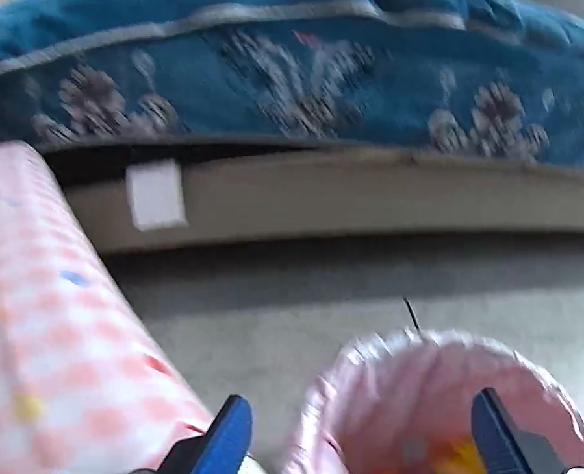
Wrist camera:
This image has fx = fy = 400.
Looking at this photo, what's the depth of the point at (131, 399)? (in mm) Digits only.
154
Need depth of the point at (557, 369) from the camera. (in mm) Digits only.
614
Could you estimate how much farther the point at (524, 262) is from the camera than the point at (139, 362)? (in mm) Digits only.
675
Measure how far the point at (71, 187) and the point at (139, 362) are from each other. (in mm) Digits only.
497
